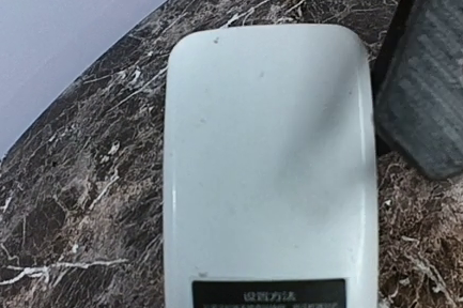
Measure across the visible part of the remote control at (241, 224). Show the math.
True size: about 5.2 cm
Endpoints: (164, 224), (377, 224)
Size in the image = 377 - 164 = 213 px
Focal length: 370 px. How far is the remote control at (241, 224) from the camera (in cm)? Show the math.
Depth = focal length * true size / size in the image = 370 * 5.2 / 213 = 9.0 cm
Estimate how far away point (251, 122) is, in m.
0.09
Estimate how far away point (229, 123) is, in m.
0.09
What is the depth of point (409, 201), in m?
0.25
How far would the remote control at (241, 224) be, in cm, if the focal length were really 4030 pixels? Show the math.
Depth = focal length * true size / size in the image = 4030 * 5.2 / 213 = 98.4 cm
